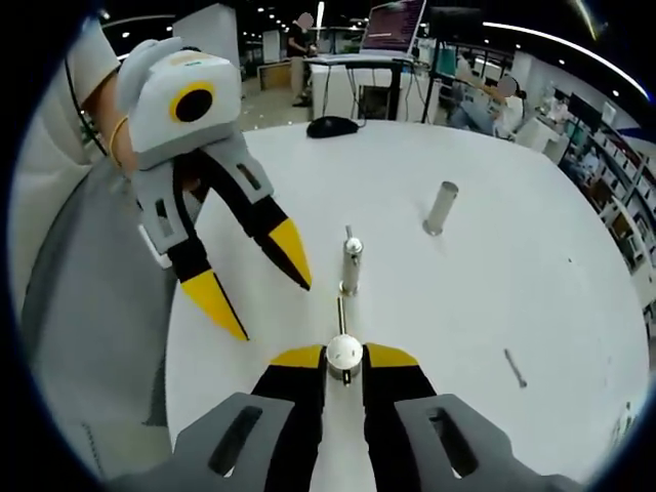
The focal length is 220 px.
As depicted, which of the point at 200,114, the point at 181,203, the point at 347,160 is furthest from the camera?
the point at 347,160

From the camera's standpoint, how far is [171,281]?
0.681ft

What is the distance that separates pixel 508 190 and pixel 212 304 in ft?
1.590

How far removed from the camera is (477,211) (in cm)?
27.3

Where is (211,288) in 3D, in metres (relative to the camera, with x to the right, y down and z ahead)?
(-0.070, 0.021, 0.103)

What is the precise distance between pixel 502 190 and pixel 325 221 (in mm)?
346

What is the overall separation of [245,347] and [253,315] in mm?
31

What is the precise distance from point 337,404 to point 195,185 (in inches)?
8.44

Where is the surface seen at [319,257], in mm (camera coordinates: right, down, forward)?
(-20, 9, 218)

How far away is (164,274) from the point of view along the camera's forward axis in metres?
0.201

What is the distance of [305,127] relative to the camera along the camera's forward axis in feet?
1.446

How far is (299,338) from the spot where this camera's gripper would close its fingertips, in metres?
0.057

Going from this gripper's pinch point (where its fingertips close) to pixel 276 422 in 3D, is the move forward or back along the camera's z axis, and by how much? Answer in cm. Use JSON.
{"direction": "back", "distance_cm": 8.1}

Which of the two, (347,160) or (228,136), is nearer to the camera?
(228,136)

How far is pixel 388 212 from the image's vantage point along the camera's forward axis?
262mm

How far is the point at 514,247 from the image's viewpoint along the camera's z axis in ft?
0.761

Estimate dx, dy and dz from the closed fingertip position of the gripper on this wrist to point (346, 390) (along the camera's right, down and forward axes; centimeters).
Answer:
(0.2, 4.6, 1.6)

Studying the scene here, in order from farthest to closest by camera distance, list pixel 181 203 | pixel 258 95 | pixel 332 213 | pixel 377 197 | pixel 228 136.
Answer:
pixel 258 95 → pixel 377 197 → pixel 332 213 → pixel 228 136 → pixel 181 203

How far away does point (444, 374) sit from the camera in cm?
14.5

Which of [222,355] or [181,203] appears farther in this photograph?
[222,355]

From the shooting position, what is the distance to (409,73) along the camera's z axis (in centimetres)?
146.7

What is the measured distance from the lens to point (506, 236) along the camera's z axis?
245 mm

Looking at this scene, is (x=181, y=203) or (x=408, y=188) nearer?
(x=181, y=203)

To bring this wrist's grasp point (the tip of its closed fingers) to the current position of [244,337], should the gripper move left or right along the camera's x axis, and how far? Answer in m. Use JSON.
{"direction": "left", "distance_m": 0.059}

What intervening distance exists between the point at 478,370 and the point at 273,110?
3.751 meters

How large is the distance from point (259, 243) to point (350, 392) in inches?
5.09

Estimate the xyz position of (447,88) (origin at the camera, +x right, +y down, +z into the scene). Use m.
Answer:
(1.431, -2.129, 2.020)
